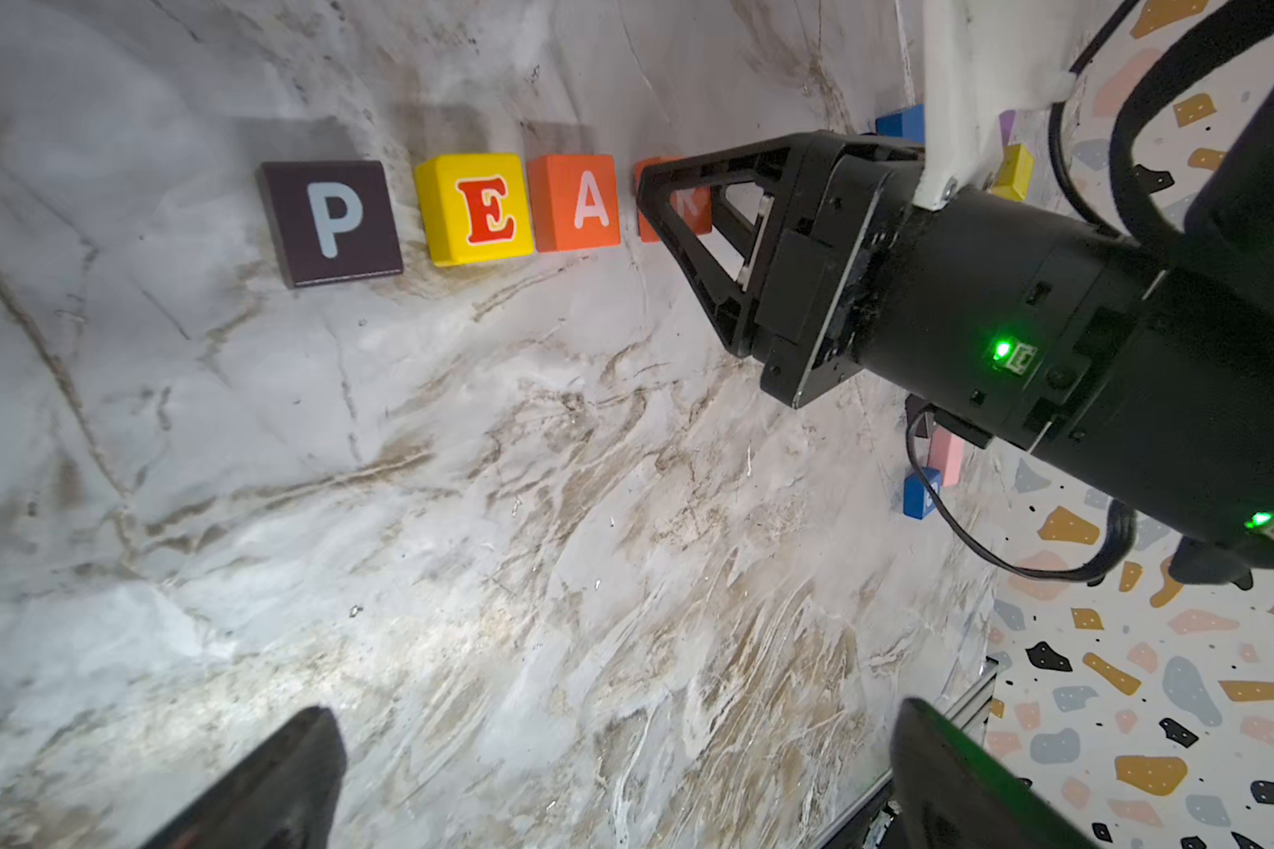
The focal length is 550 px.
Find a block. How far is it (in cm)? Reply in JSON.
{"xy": [469, 187], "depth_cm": 16.5}
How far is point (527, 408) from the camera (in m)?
0.212
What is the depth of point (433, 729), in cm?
21.1
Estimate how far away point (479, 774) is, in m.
0.227
